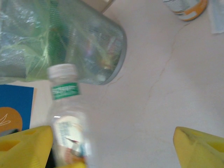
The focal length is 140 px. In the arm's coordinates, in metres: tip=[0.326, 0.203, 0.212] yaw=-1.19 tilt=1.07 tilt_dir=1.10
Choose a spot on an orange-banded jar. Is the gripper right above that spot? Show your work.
Orange-banded jar: pixel (183, 7)
Where the gripper would land: (209, 126)
Offset right in the image ~ 0.008 m (measured parallel to the ground, though from here the point appears left of the landing spot)
Offset up in the image ~ 0.191 m
Image right, in the arm's axes = (cos(yaw), sin(yaw)) = (cos(-1.19), sin(-1.19)) = (0.372, -0.928)
Image up, in the arm's axes = (-sin(yaw), cos(yaw)) = (0.928, 0.372)
Move = offset right * image right + offset up * image up = 0.008 * (0.372, -0.928) + 0.191 * (0.928, 0.372) = (0.180, 0.064) m
Goal = tip + move = (0.326, 0.203) + (0.180, 0.064) = (0.506, 0.267) m
Distance to move = sqrt(0.180**2 + 0.064**2) = 0.191 m
Lined up (within 0.02 m)? 0.191 >= 0.02, so no
